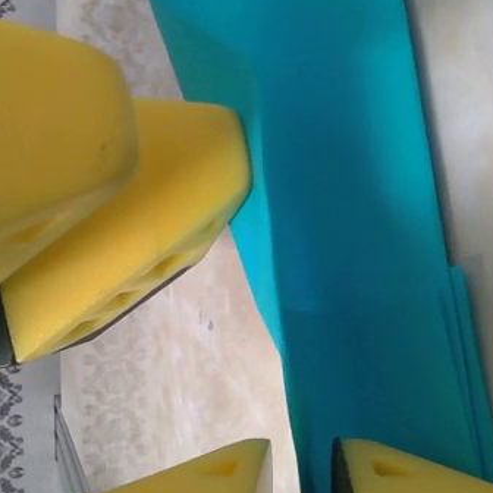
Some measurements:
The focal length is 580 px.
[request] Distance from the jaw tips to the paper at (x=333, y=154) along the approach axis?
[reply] ~3.5 centimetres
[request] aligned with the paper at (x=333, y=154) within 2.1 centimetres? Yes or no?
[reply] no
